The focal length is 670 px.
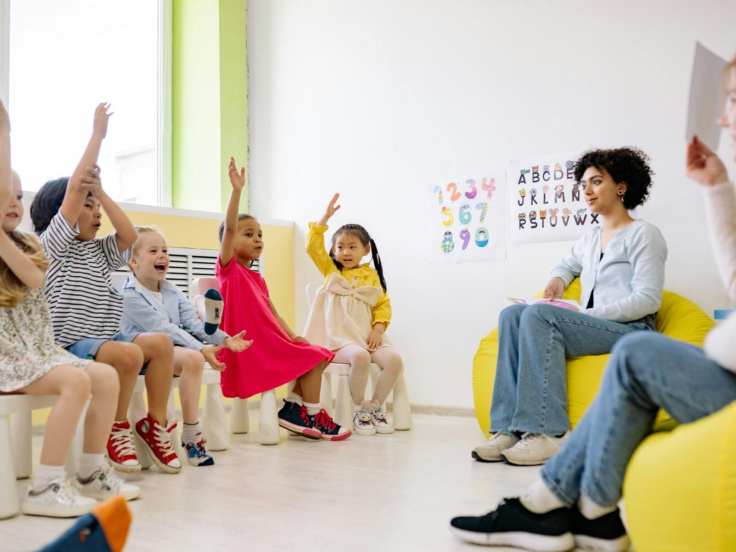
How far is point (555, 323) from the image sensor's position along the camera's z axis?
217 centimetres

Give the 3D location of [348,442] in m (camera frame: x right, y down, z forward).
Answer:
(-0.08, 0.66, 2.64)

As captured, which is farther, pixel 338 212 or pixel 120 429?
pixel 338 212

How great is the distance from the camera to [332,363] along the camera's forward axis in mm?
2896

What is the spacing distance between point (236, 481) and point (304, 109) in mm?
2551

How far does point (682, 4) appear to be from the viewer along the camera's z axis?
2783mm

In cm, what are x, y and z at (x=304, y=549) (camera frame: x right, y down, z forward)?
(-13, 54, 132)

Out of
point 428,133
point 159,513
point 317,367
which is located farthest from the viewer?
point 428,133

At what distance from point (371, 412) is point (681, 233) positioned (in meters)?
1.50

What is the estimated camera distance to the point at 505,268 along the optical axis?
10.5ft

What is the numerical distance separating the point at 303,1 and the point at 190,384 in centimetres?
261

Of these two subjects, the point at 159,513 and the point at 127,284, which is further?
the point at 127,284

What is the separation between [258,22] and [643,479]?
12.5 ft

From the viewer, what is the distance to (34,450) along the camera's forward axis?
256 centimetres

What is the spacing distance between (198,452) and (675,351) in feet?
5.43

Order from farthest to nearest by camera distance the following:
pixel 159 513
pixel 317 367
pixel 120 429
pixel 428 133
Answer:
pixel 428 133, pixel 317 367, pixel 120 429, pixel 159 513

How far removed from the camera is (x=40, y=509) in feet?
5.19

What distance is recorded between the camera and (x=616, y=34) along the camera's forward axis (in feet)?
9.59

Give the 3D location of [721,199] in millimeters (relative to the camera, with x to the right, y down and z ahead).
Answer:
(601, -131, 1140)

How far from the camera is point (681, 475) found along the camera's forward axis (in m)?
0.99

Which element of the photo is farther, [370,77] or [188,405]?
[370,77]

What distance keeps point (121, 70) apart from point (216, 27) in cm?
61

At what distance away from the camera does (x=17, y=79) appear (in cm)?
327
